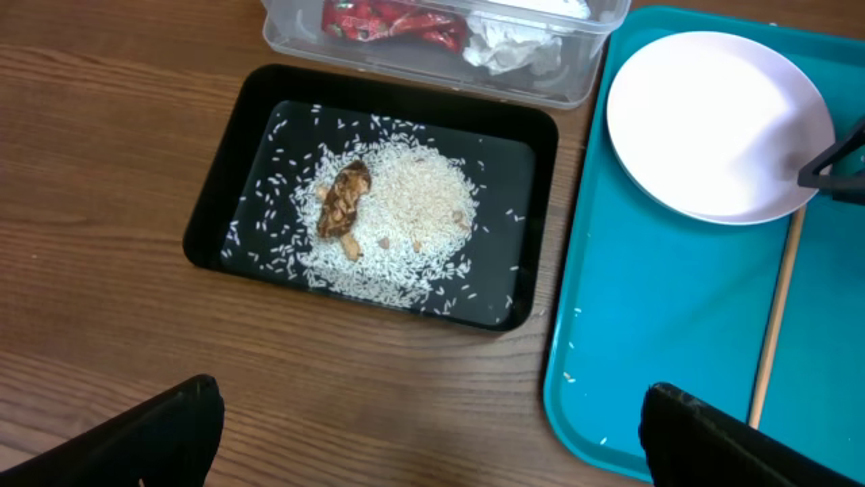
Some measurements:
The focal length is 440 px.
1. Figure out the three-component gripper-frame offset to the white plate at (719, 121). Reply in plain English.
It needs 0.25 m to the right, 0.00 m up and 0.32 m forward.
2. In 3D, how far are the fingertips from the chopstick at (794, 234)? Reply in plain English.
Approximately 0.40 m.
3. If the gripper moves 0.2 m in the direction it points, is it still short of the small brown food scrap at (353, 183), or not? Return a boolean.
true
4. what's the side-to-side gap from the fingers to the small brown food scrap at (353, 183)
Reply in plain English.
My estimate is 0.07 m to the left.
